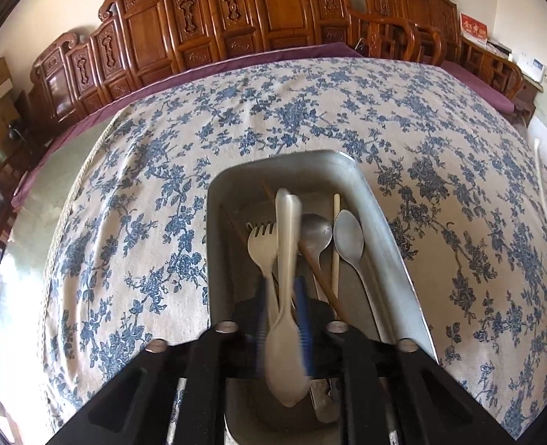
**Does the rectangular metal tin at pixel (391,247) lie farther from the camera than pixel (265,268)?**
no

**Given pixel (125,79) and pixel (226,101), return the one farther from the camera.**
pixel (125,79)

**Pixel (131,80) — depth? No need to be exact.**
around 90 cm

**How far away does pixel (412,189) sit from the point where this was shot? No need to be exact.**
around 22 cm

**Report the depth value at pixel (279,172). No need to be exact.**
around 20 cm

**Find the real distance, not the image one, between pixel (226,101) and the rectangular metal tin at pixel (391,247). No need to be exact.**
around 38 cm

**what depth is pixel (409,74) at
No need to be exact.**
around 41 cm

